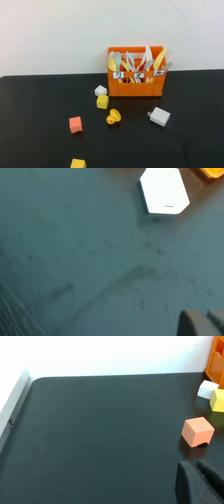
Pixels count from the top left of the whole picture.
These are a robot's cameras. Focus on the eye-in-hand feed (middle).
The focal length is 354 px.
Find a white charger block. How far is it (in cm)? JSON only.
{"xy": [165, 191], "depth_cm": 43.5}
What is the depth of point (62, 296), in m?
0.36
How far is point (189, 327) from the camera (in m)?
0.10
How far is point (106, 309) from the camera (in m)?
0.36
